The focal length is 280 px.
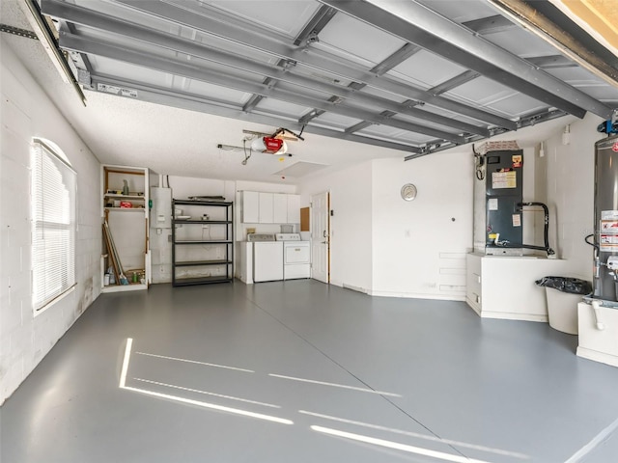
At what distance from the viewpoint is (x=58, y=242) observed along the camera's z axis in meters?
2.85

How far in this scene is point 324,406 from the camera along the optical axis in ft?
5.82

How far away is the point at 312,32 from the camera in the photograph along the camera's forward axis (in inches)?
64.5

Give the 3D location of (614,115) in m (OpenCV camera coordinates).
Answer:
(2.78, -1.06, 2.50)

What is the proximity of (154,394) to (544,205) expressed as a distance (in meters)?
4.72

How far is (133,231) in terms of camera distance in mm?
5742

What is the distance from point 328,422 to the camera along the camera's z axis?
163 centimetres

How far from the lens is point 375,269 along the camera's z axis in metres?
4.79

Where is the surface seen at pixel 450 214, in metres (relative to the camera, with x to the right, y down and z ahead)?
(2.26, -0.27, 4.40)

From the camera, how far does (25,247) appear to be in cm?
212

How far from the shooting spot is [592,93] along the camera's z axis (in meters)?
2.38

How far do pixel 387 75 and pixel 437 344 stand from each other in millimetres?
2509

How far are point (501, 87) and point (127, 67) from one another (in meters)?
2.98

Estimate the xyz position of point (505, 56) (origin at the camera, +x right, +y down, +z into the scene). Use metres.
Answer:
(1.23, -1.10, 1.72)

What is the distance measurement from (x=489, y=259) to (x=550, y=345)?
115 centimetres

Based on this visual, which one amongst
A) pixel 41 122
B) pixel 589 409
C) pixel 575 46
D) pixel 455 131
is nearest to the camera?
pixel 575 46

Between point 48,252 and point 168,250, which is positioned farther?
point 168,250

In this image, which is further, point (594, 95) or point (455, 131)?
point (455, 131)

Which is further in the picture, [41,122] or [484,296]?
[484,296]

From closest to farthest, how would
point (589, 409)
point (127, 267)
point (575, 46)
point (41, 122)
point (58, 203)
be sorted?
point (575, 46) → point (589, 409) → point (41, 122) → point (58, 203) → point (127, 267)

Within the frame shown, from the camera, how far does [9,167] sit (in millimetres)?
1911

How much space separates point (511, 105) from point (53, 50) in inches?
144

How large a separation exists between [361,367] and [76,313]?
140 inches
